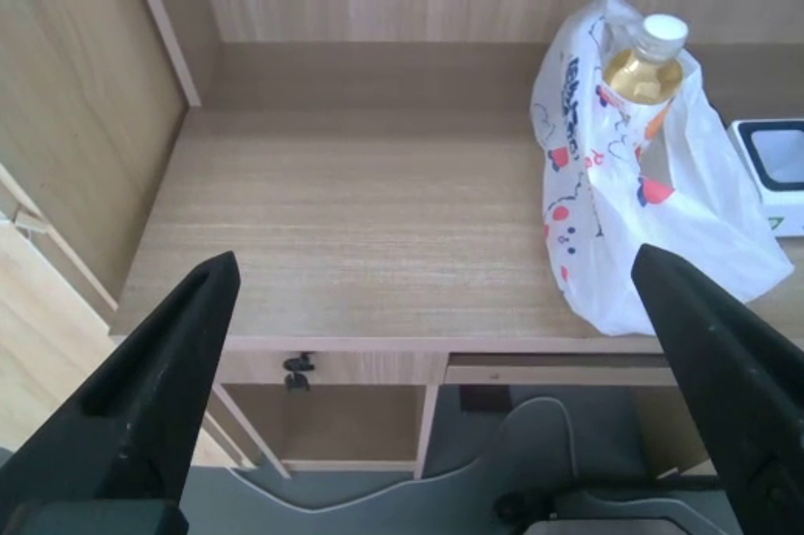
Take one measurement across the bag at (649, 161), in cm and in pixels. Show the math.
Actual size ≈ 15.7 cm
Opposite edges: (545, 209), (722, 128)
Apparent size = √((722 − 545)² + (209 − 128)²) = 195 px
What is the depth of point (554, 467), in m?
0.955
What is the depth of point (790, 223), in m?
0.449
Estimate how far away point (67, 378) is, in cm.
58.3
